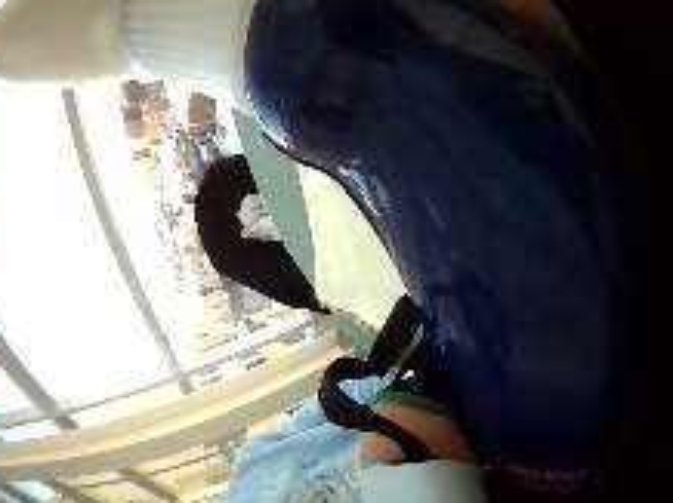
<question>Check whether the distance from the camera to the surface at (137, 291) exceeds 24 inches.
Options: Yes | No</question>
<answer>Yes</answer>
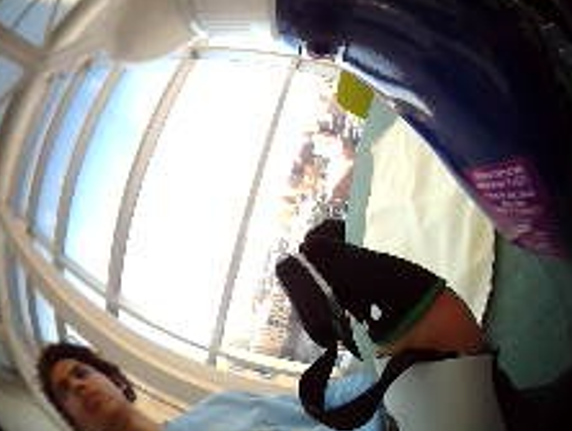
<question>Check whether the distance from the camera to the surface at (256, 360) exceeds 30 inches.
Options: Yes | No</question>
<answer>Yes</answer>
